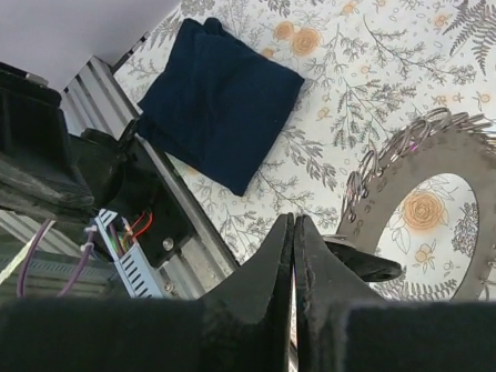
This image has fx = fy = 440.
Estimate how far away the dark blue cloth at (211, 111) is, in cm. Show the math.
Physical size: about 16.2 cm
Edge pixels: (183, 160), (248, 48)
Size in pixels = sqrt((248 - 183)^2 + (160 - 48)^2) = 129 px
Depth = focal length * physical size / size in pixels = 440 * 16.2 / 129 = 55.3 cm
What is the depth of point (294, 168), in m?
0.49
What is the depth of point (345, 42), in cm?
51.8
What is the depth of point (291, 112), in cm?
51.8
